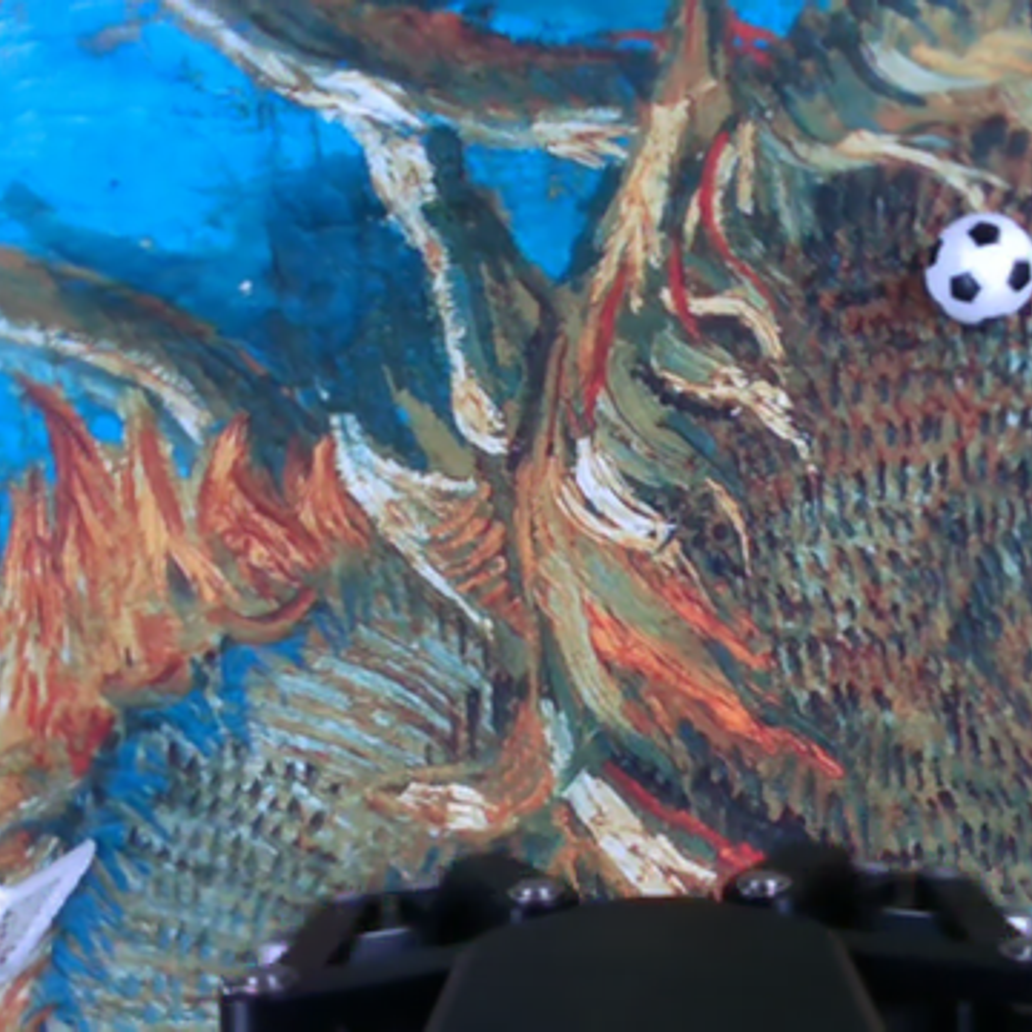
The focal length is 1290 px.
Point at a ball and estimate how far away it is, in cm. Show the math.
Location: (987, 262)
Edges: (968, 216), (995, 315)
Size in the image = sqrt((995 - 968)^2 + (315 - 216)^2) = 103 px
Physical size: about 3.3 cm
Distance = focal length * physical size / size in the image = 1290 * 3.3 / 103 = 41.3 cm
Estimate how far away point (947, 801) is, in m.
0.454
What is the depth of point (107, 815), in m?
0.448
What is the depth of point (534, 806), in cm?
45.0
